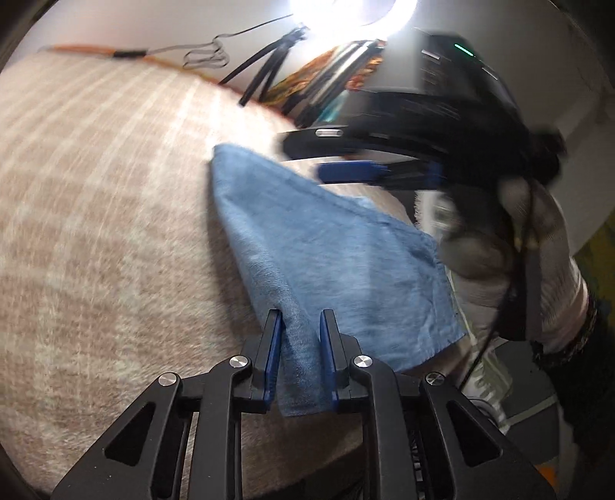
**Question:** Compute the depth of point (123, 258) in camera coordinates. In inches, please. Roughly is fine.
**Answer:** Approximately 4 in.

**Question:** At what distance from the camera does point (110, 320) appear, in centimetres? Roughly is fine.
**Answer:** I'd estimate 9 cm.

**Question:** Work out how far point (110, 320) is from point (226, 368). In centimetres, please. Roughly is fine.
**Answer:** Approximately 8 cm.

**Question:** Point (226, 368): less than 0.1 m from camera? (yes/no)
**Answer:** Yes.

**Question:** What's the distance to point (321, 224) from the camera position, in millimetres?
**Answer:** That's 259 mm.

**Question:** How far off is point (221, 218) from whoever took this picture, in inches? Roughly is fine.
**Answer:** 7 in from the camera.

